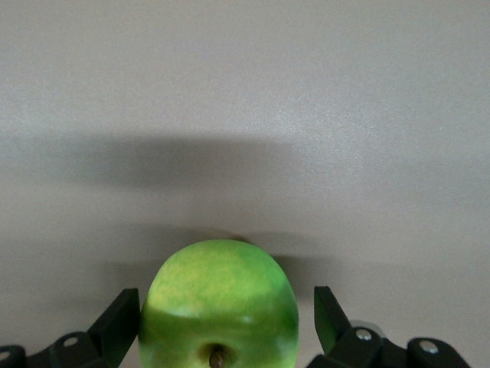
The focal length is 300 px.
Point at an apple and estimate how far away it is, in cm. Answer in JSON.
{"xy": [220, 308], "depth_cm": 12.6}
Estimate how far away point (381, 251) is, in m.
0.185
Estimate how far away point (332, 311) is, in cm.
12.2
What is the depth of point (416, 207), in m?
0.181
